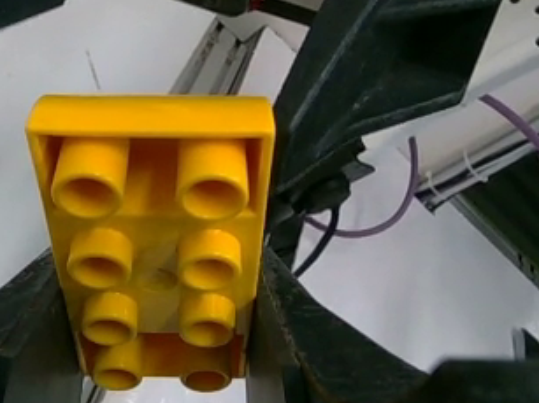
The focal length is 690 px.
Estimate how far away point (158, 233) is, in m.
0.102
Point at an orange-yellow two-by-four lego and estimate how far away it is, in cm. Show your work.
Location: (151, 183)
Endpoints: (51, 244), (260, 244)
Span in pixels = 260 - 51 = 209 px
Physical span: about 3.2 cm
Depth = focal length * physical span / span in pixels = 690 * 3.2 / 209 = 10.6 cm
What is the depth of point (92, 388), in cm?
47.3
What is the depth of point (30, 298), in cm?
10.6
